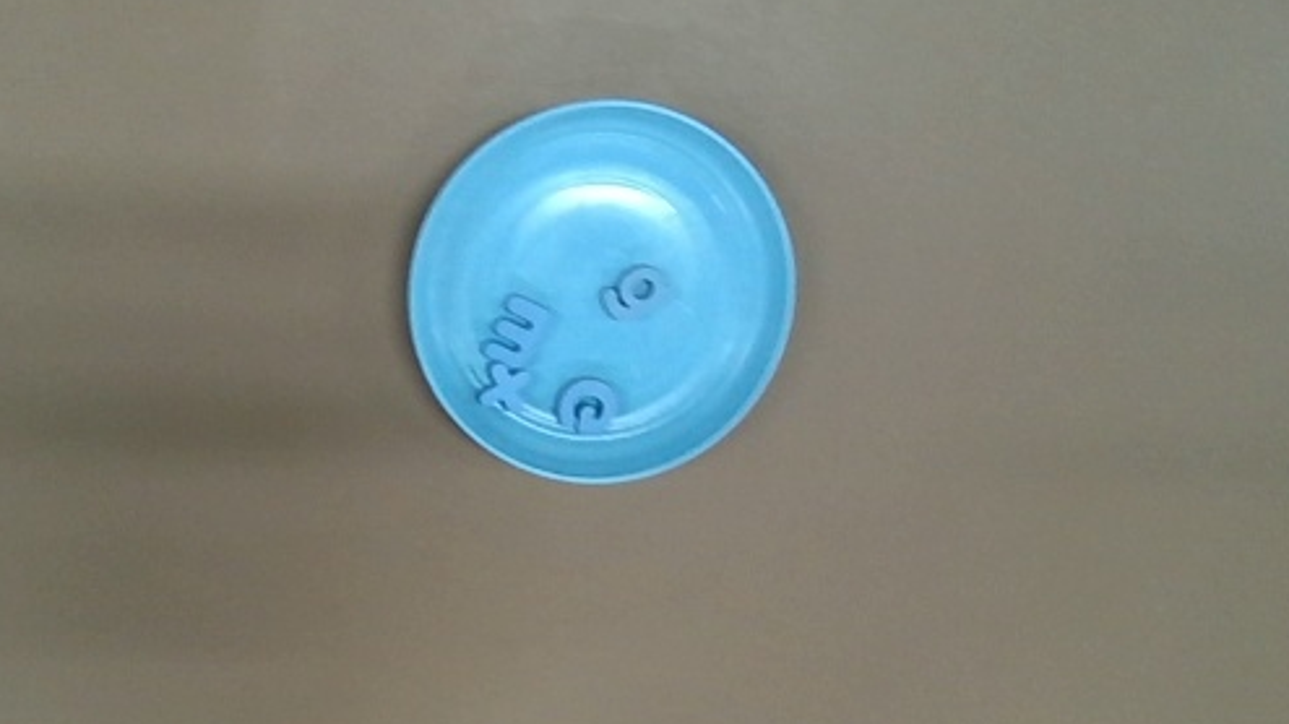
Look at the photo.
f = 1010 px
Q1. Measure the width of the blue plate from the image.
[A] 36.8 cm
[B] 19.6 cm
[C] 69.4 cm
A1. B

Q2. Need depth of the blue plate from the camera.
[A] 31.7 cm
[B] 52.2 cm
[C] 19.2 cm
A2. B

